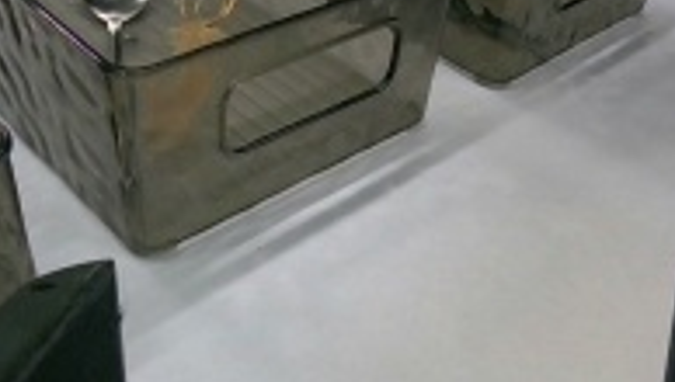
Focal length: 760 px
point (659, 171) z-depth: 13.2 in
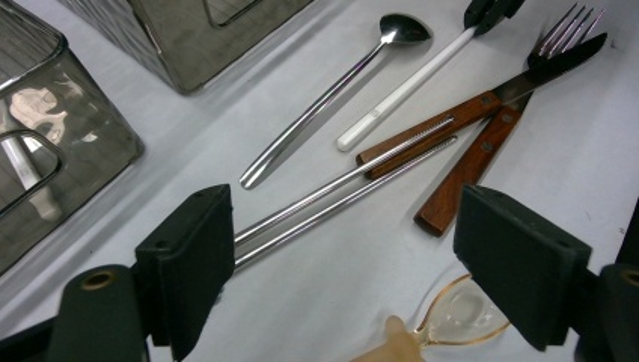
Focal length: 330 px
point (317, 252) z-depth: 6.6 in
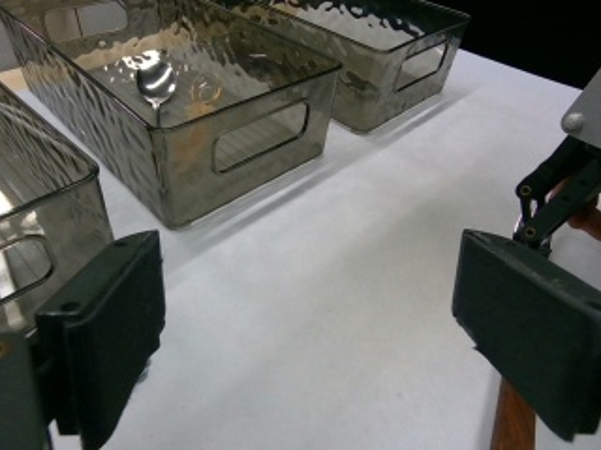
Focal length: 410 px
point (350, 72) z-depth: 13.6 in
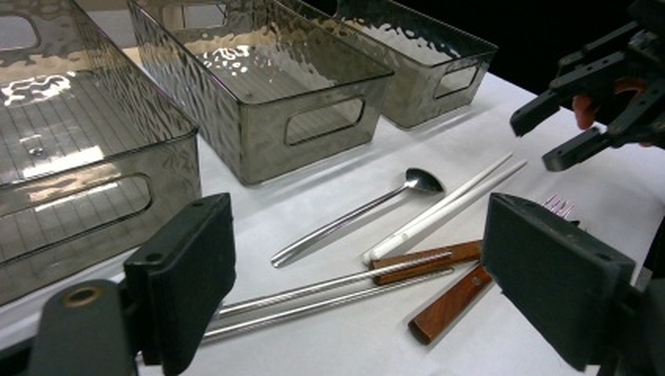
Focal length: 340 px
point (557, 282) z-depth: 2.5 in
